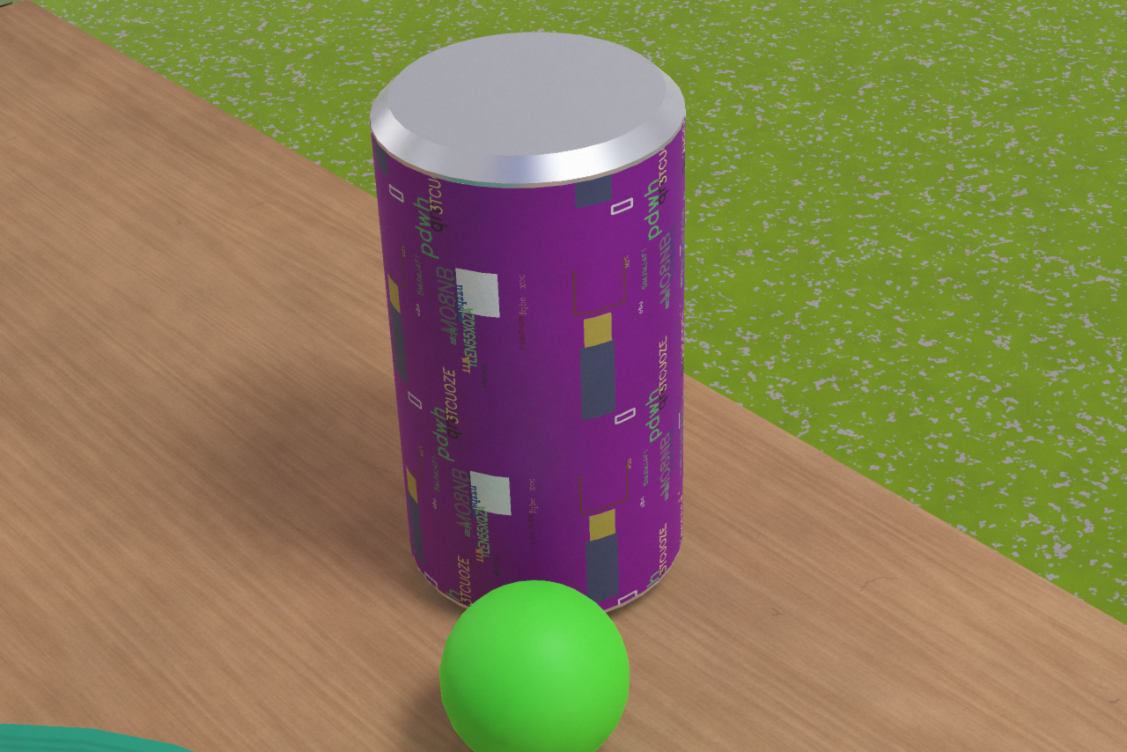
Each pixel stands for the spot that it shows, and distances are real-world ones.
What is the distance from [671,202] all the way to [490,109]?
0.137ft

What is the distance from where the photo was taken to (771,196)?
229.7 centimetres

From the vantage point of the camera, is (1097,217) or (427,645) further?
(1097,217)

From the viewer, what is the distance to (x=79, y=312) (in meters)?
0.564

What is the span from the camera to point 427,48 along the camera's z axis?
2.671m

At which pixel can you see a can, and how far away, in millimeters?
(536,312), 392 millimeters

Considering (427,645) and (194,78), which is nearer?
(427,645)

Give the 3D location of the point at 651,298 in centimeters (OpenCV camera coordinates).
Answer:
(1.9, -1.6, 40.4)

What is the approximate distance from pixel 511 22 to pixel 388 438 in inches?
90.09

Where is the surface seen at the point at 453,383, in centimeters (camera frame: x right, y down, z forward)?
(-2.3, 0.2, 40.8)

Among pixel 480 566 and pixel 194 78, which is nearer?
pixel 480 566

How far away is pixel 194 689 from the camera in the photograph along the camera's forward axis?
0.431 m

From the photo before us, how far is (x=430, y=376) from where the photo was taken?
412 mm

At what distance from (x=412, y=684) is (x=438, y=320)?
0.086m

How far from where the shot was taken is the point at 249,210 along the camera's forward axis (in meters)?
0.611

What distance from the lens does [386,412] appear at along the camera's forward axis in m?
0.517

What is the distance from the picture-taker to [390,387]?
52.7 cm

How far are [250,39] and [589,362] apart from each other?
240.3cm
